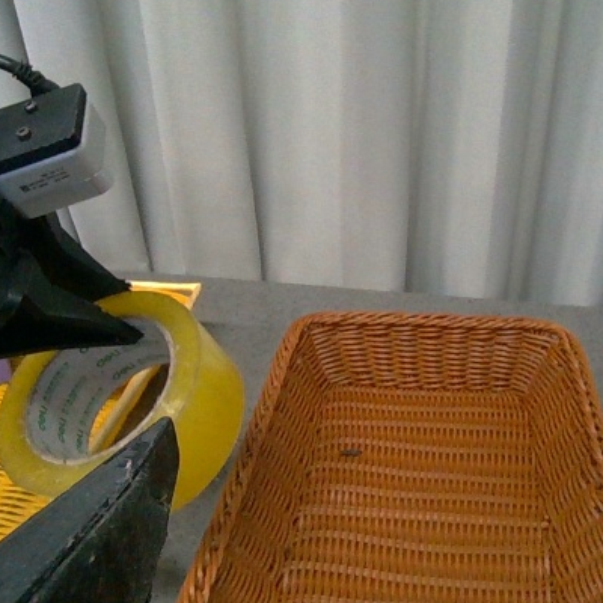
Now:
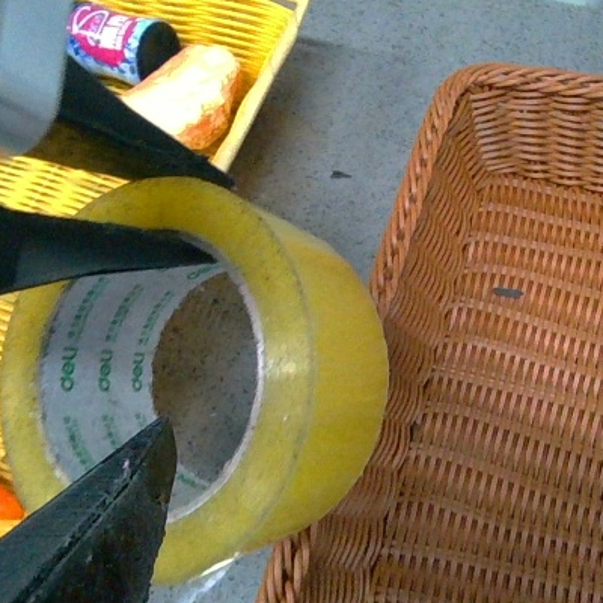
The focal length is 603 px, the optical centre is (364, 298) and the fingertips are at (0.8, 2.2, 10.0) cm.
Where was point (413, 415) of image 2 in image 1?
[286, 541]
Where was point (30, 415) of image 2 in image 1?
[21, 436]
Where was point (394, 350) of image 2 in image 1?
[266, 483]
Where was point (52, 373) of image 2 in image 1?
[34, 416]
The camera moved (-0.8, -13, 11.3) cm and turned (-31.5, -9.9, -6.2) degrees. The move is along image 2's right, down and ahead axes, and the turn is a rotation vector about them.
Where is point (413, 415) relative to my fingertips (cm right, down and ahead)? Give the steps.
Same point in image 1: (286, 541)
Lens distortion: small
With the camera's turn undone = (286, 541) rotated by (31.5, 9.9, 6.2) degrees = (388, 192)
Shift in y = 192 - 415 = -223 px
Pixels from centre = 192 - 298 = -106 px
Depth = (focal length · move down - pixels from centre · move ahead) / shift = (603 · (-13) - (-106) · 11.3) / (-223) = (-7839 - (-1197.8)) / (-223) = -6641.2 / (-223) = 29.8 cm
Right of the camera = (x - centre x) · depth / focal length = (413 - 364) · 29.8 / 603 = 2.4 cm
Down from the camera = (y - centre y) · depth / focal length = (415 - 298) · 29.8 / 603 = 5.8 cm
From the fingertips = (right, down, depth) - fingertips = (2.4, 5.8, 29.8) - (0.8, 2.2, 10.0) = (1.6, 3.6, 19.8) cm
If I closed now, would that point be between the fingertips? no
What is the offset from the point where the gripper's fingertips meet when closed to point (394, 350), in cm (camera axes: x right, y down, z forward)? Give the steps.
Same point in image 1: (266, 483)
Lens distortion: small
With the camera's turn undone = (266, 483) rotated by (31.5, 9.9, 6.2) degrees = (373, 137)
Shift in y = 137 - 350 = -213 px
Pixels from centre = 137 - 298 = -161 px
Depth = (focal length · move down - pixels from centre · move ahead) / shift = (603 · (-13) - (-161) · 11.3) / (-213) = (-7839 - (-1819.3)) / (-213) = -6019.7 / (-213) = 28.3 cm
Right of the camera = (x - centre x) · depth / focal length = (394 - 364) · 28.3 / 603 = 1.4 cm
Down from the camera = (y - centre y) · depth / focal length = (350 - 298) · 28.3 / 603 = 2.4 cm
From the fingertips = (right, down, depth) - fingertips = (1.4, 2.4, 28.3) - (0.8, 2.2, 10.0) = (0.6, 0.2, 18.3) cm
If I closed now, would that point be between the fingertips? no
